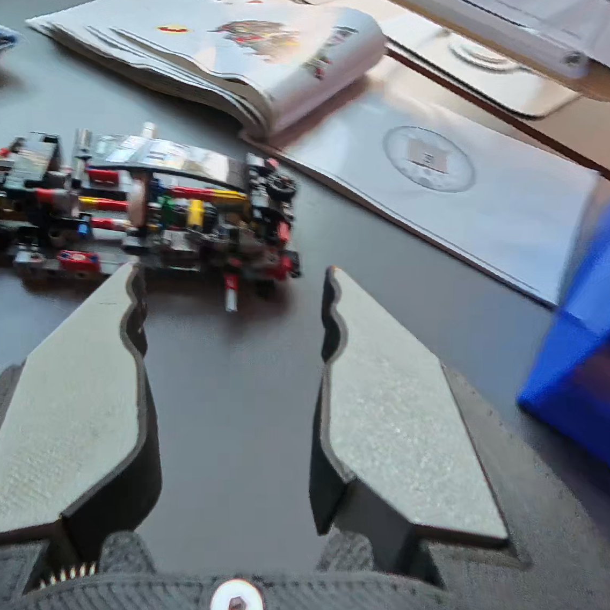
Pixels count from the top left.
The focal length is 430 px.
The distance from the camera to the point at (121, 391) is 8.0 centimeters.
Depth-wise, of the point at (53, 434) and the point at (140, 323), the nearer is the point at (53, 434).
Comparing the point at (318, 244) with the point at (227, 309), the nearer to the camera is the point at (227, 309).
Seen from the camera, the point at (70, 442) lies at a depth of 6.8 centimeters.
